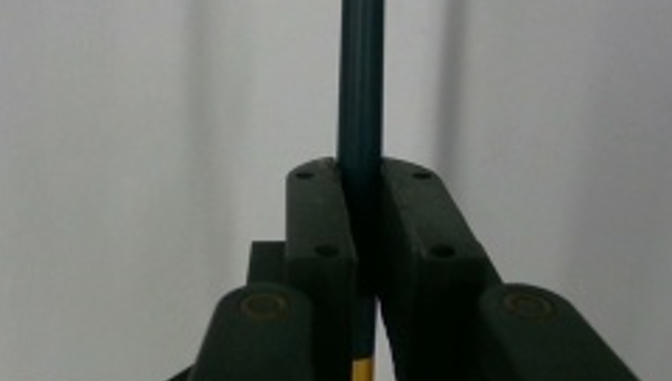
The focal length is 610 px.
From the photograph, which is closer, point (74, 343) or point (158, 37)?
point (158, 37)

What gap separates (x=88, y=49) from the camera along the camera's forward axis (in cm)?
18.4

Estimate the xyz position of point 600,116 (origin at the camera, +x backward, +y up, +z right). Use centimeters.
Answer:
(-18.2, 2.2, 7.8)

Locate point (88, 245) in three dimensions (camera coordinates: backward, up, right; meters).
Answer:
(-0.199, -0.018, -0.083)

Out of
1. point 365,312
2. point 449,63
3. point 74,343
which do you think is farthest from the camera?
point 74,343

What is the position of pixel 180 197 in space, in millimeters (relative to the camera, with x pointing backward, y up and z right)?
(-194, -2, -50)

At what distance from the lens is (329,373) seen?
7.4cm

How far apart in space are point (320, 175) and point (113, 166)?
0.120 m

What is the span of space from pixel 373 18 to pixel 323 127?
4.00 inches

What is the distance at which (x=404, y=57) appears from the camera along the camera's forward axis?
0.181 m

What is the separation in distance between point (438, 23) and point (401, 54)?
14mm

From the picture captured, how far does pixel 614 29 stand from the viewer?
0.577 ft

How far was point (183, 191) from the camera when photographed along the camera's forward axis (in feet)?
0.635

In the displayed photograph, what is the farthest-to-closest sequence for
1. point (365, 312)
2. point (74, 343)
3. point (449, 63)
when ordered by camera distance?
point (74, 343) > point (449, 63) > point (365, 312)

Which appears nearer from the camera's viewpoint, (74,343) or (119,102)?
(119,102)

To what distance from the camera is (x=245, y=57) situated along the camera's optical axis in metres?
0.183

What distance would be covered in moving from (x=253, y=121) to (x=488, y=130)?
0.235ft

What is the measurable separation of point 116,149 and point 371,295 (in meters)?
0.126

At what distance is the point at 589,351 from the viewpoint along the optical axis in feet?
0.204

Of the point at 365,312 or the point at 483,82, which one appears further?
the point at 483,82

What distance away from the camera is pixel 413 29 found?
17.8 cm

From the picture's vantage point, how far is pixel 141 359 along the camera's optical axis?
20.8cm

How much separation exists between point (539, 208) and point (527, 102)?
0.108 ft
